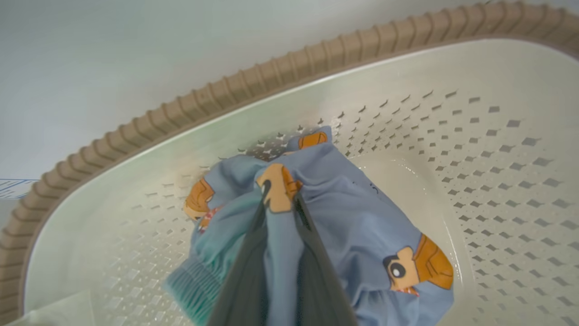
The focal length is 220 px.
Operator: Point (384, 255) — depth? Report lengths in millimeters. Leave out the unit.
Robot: 104
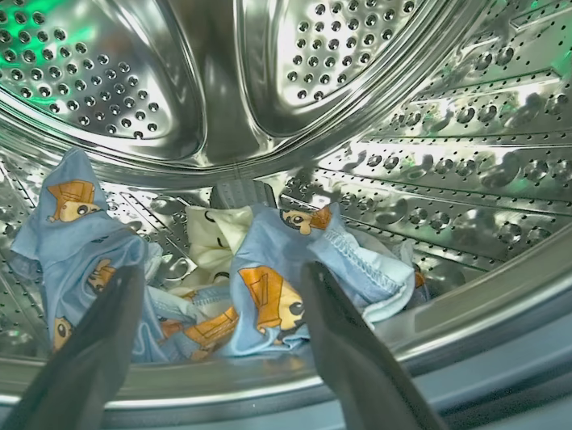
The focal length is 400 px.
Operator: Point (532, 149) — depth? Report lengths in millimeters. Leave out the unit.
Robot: 287
